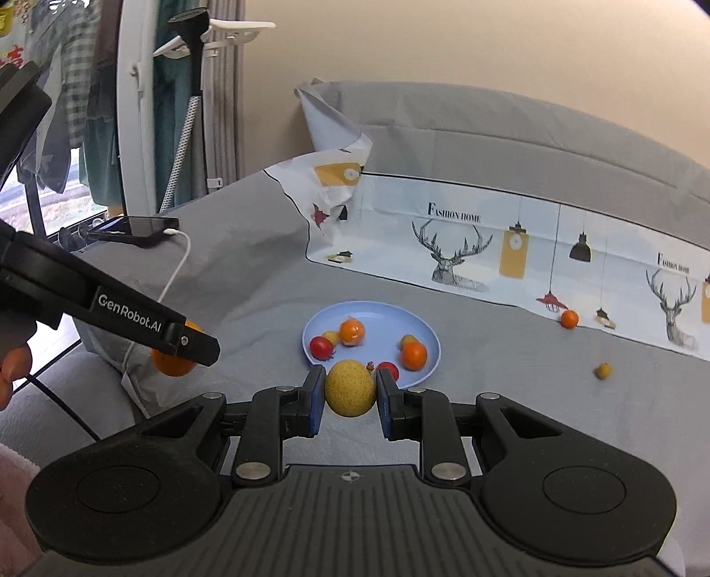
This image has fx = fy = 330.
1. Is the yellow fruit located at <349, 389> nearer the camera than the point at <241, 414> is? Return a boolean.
False
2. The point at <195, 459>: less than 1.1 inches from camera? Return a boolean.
False
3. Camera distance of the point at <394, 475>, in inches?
2.2
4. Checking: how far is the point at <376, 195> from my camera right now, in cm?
78.2
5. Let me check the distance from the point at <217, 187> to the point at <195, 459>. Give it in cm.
98.5
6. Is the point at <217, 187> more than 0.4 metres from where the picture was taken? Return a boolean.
True
